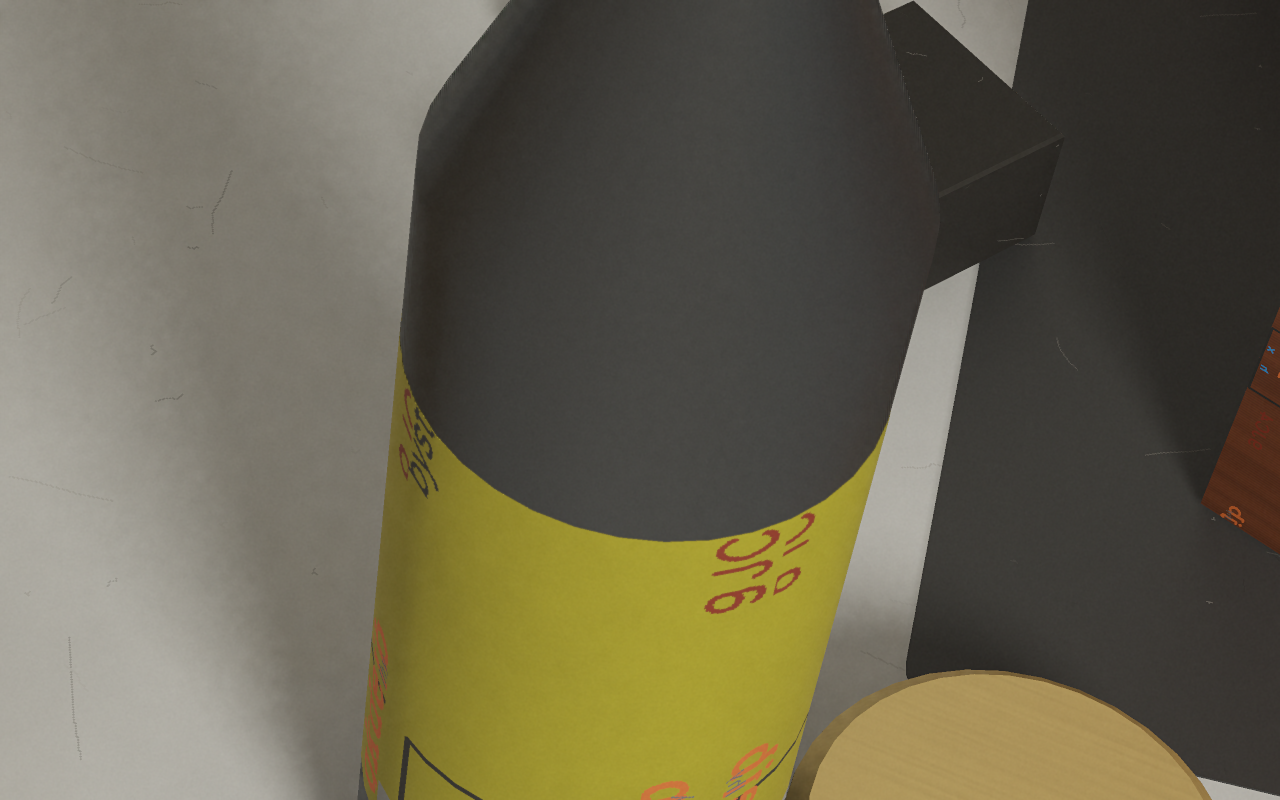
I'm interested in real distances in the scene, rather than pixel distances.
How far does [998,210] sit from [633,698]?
24.9cm

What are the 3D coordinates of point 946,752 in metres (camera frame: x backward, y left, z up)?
(-0.568, -0.057, -0.065)

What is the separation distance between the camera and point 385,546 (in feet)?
1.62

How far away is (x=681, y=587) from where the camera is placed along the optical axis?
453mm

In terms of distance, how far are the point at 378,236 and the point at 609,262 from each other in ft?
0.92

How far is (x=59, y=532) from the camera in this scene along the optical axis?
621 millimetres

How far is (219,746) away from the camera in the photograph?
1.941 feet

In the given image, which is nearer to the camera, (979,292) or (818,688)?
(818,688)

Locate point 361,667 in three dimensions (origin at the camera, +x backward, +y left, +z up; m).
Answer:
(-0.608, 0.055, -0.053)

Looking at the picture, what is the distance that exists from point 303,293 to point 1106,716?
204 mm

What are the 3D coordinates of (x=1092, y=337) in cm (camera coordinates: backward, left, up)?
(-69.2, -10.2, 1.4)

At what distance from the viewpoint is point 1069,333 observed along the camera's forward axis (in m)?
0.69

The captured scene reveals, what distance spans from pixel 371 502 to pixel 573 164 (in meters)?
0.24

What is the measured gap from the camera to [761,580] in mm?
459

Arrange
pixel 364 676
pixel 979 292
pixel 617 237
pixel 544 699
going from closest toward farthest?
pixel 617 237, pixel 544 699, pixel 364 676, pixel 979 292

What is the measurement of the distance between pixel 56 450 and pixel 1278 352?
0.25 metres

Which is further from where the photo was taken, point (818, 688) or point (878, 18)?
point (818, 688)

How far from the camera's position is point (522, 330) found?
16.57 inches

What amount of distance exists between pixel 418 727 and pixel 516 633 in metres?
0.04

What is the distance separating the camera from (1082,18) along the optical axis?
2.508ft

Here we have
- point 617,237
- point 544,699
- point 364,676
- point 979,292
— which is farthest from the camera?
point 979,292

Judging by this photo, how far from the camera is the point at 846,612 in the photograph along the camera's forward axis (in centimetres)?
63.2
